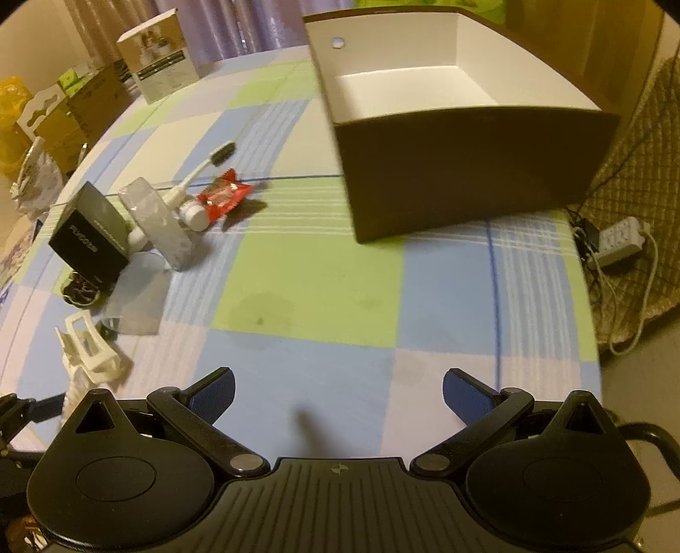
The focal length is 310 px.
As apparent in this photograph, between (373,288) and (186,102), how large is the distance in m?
0.529

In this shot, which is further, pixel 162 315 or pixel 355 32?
pixel 355 32

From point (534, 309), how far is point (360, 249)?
0.158 metres

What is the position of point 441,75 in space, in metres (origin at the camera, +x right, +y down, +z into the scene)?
(0.167, -0.346, 0.395)

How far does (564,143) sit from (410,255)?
6.42 inches

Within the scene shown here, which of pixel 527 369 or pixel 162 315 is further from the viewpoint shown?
pixel 162 315

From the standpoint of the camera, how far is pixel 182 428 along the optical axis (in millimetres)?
65

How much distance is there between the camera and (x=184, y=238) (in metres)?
0.269

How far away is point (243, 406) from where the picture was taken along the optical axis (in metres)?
0.215

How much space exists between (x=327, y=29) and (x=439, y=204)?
1.105 ft

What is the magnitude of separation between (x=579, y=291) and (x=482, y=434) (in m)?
0.244

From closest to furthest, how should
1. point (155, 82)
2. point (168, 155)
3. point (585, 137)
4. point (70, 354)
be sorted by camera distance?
point (585, 137)
point (70, 354)
point (168, 155)
point (155, 82)

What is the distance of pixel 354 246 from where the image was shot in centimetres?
27.6

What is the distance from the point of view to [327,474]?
5.2 centimetres

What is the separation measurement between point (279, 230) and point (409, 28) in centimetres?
38.7

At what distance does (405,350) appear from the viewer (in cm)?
22.4

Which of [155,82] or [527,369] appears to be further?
[155,82]

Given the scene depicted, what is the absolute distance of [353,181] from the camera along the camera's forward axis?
0.681ft

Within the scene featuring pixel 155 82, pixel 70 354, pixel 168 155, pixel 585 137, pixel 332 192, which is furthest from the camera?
pixel 155 82

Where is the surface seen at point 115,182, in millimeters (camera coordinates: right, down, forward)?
(-349, -178, 391)

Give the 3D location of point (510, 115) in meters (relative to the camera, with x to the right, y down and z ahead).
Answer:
(0.115, -0.118, 0.162)

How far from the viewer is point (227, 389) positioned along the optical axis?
113 mm

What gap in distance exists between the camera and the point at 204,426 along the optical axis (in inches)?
2.67
